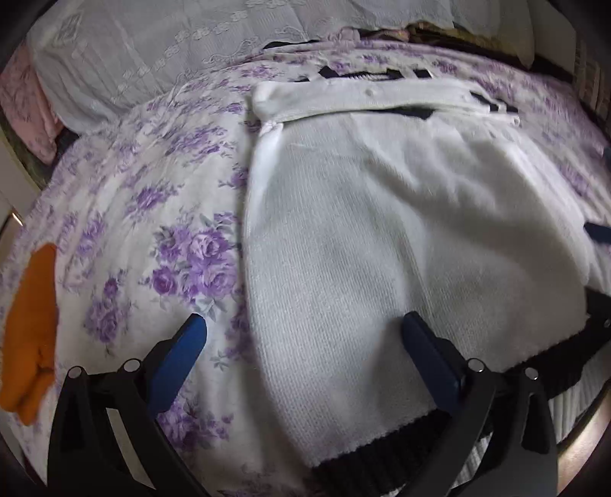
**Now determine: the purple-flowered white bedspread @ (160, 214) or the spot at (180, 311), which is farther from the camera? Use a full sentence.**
From the camera's viewpoint, the farther of the purple-flowered white bedspread @ (160, 214) and the spot at (180, 311) is the purple-flowered white bedspread @ (160, 214).

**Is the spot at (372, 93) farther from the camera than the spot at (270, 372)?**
Yes

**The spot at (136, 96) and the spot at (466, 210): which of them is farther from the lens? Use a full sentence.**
Looking at the spot at (136, 96) and the spot at (466, 210), the one further back is the spot at (136, 96).

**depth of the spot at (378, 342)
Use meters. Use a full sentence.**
Seen from the camera, the spot at (378, 342) lies at a depth of 0.093m.

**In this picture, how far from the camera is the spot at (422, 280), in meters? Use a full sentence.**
The distance from the camera to the spot at (422, 280) is 0.105m.

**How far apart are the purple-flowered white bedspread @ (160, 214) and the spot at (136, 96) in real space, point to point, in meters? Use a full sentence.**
The distance separating the purple-flowered white bedspread @ (160, 214) and the spot at (136, 96) is roughly 0.758m.

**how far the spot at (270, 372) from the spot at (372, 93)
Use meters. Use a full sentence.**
The distance from the spot at (270, 372) to the spot at (372, 93) is 0.278m.

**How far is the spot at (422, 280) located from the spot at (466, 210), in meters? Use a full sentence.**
distance from the spot at (422, 280) to the spot at (466, 210) is roughly 0.056m

